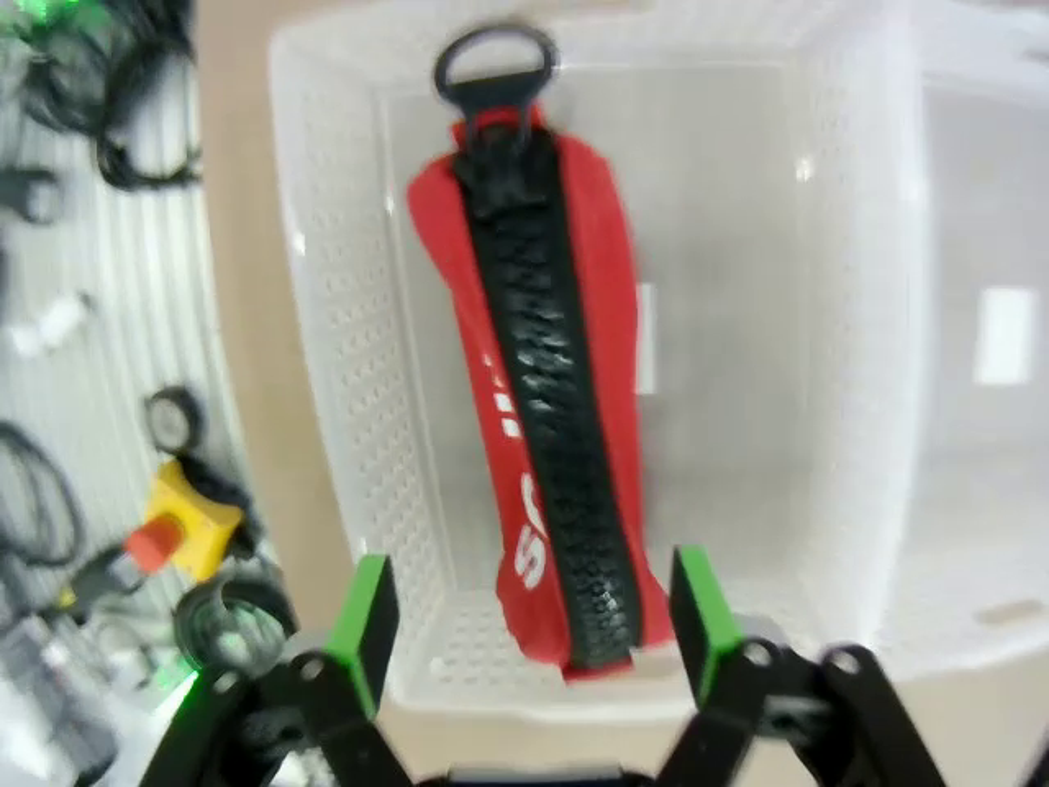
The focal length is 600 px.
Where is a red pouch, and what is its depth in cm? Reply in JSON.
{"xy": [518, 217], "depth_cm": 16.2}
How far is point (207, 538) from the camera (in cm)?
43.1
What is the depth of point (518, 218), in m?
0.16
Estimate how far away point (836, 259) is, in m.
0.22
